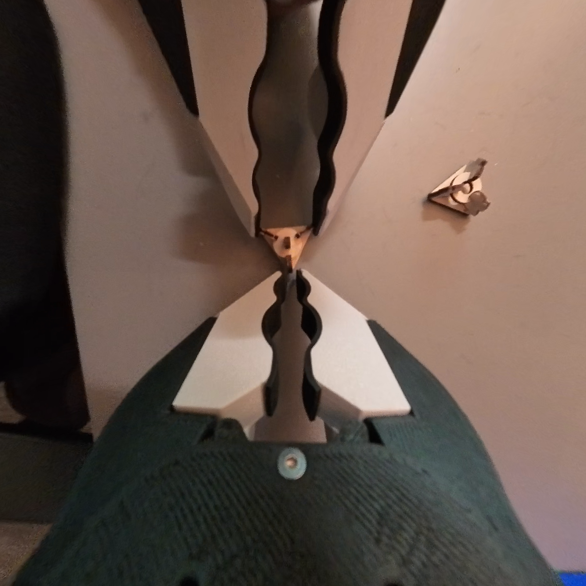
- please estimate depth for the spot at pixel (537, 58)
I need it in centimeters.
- About 14.5cm.
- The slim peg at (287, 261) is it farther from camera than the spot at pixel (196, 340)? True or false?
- True.
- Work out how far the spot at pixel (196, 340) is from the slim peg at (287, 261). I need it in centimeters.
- About 7.9cm.
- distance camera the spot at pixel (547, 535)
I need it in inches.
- About 7.3in.
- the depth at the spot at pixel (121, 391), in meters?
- About 0.169m.
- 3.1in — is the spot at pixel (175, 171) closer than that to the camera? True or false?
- False.
